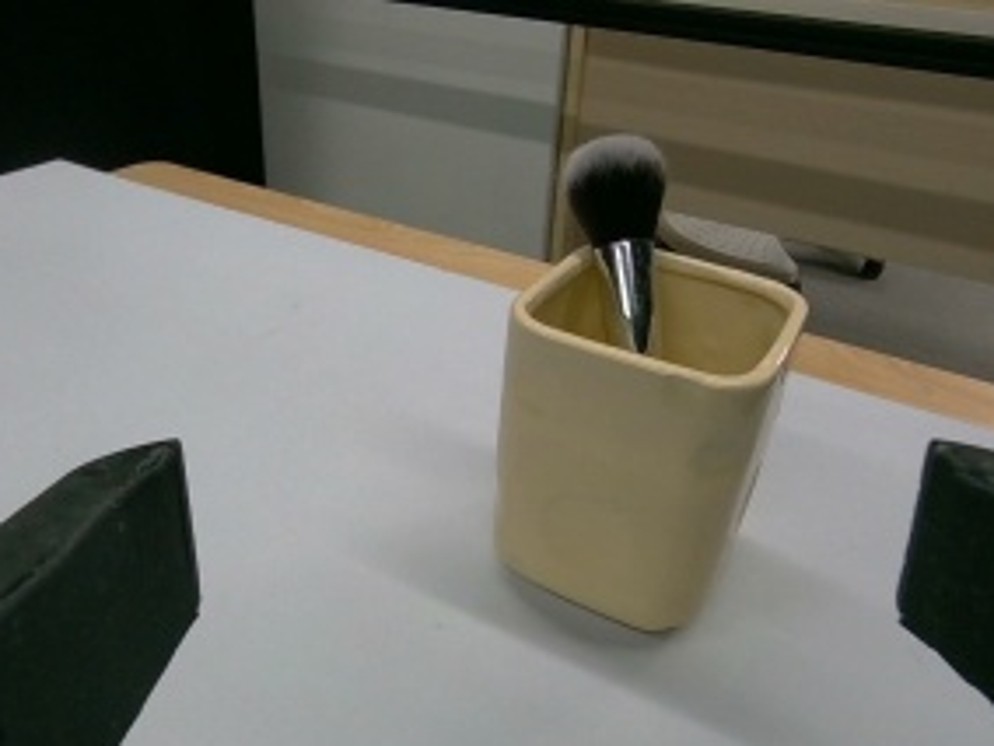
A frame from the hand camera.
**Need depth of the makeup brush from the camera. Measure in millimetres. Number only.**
252

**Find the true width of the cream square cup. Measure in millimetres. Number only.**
79

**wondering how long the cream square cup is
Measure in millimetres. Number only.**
125

